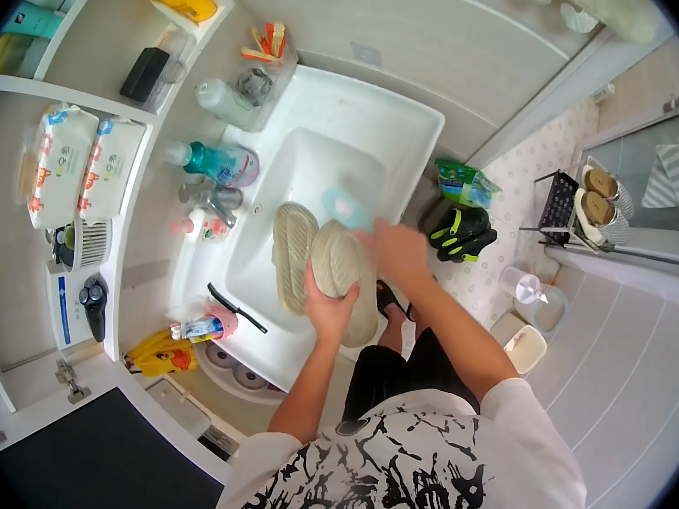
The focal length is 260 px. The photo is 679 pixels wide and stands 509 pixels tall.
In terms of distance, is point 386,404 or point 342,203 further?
point 386,404

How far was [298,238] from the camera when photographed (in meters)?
0.700

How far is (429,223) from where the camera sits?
1.130m

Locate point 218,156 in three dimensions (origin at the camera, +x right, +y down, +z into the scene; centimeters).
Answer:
(-26.3, -21.2, 49.8)

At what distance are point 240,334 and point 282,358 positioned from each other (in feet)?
0.462

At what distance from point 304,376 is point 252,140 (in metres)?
0.561

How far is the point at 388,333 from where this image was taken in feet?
3.802

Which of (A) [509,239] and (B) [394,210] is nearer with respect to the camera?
(B) [394,210]

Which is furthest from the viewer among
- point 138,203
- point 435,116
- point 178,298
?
point 178,298

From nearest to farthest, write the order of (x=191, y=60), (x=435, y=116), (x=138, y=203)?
(x=191, y=60)
(x=138, y=203)
(x=435, y=116)

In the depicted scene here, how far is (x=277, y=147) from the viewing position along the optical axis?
24.18 inches

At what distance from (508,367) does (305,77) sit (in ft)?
2.533

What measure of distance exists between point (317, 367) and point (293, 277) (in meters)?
0.279

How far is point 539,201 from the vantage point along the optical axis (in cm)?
116.9

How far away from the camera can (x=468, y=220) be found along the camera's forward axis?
3.144 ft

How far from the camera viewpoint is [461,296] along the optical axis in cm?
134.7

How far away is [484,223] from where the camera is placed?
0.946 meters

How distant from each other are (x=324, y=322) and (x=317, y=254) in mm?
128

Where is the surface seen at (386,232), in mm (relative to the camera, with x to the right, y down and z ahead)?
(74, -34, 414)

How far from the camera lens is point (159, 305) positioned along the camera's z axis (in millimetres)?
641

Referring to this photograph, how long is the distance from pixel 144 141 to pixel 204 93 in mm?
145

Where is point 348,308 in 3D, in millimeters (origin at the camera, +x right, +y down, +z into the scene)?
(17, 106, 506)

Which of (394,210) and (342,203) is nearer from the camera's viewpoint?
(342,203)
